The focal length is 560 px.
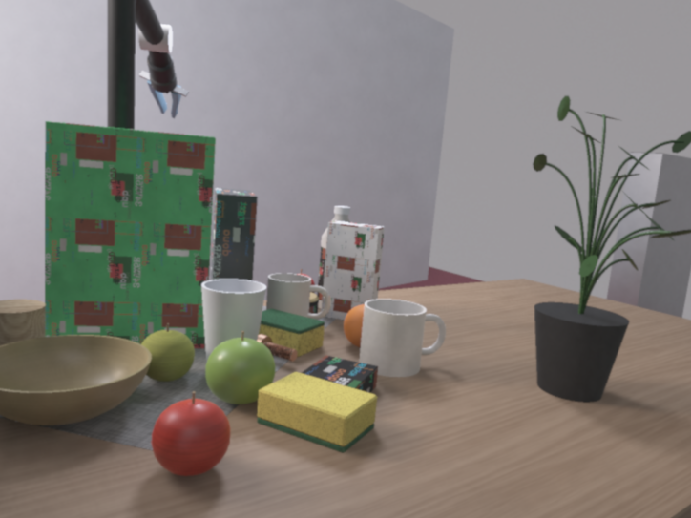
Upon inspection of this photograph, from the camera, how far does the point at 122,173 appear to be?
2.406 ft

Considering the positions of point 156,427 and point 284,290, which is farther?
point 284,290

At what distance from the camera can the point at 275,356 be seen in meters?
0.790

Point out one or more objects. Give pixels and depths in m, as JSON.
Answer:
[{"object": "box", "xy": [126, 231], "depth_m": 0.747}, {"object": "bolt", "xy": [278, 349], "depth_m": 0.760}, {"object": "cup", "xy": [231, 310], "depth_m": 0.664}]

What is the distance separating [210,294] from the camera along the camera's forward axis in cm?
66.6

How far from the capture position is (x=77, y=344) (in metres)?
0.652

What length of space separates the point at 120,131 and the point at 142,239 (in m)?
0.142

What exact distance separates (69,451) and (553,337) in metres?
0.553

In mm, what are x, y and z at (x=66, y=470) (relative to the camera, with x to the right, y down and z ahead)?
(-233, 177, 477)

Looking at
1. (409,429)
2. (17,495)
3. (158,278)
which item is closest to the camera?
(17,495)

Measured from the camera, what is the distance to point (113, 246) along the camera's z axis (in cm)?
74.7

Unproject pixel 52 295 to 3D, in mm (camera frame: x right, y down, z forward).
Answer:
(-381, 47, 742)

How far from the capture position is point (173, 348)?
0.652 m

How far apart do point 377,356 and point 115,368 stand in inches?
12.62

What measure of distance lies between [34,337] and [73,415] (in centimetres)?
15.7

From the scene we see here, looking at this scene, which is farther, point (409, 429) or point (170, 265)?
point (170, 265)

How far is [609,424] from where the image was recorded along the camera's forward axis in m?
0.654

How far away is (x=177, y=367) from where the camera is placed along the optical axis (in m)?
0.655
